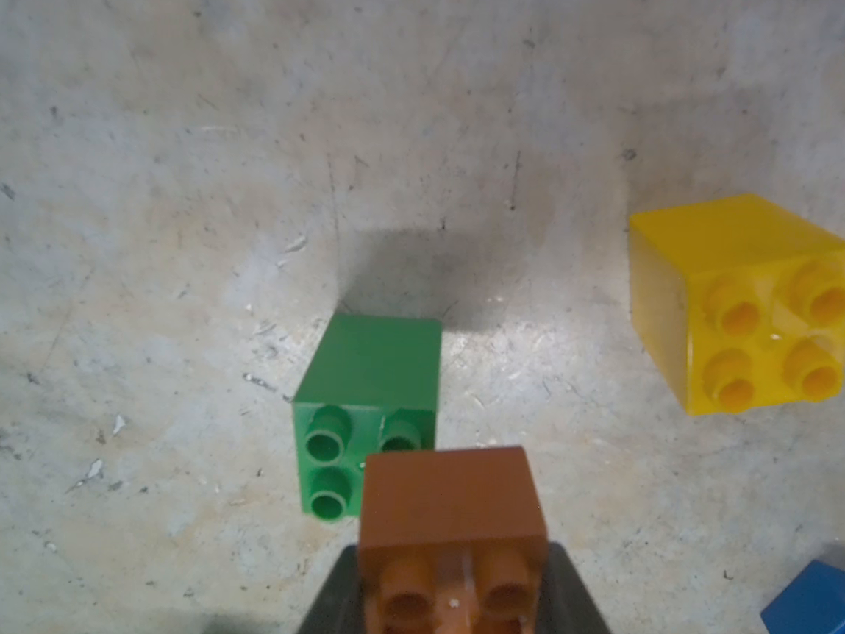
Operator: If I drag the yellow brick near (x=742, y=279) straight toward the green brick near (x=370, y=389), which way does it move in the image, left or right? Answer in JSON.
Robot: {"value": "left"}
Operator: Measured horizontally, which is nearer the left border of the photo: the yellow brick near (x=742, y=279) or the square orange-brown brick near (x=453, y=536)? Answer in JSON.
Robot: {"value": "the square orange-brown brick"}
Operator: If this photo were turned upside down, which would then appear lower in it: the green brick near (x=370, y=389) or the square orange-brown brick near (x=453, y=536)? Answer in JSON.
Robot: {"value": "the green brick"}
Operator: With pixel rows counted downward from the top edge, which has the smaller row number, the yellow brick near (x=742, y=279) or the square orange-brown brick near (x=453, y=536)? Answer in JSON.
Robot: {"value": "the yellow brick"}
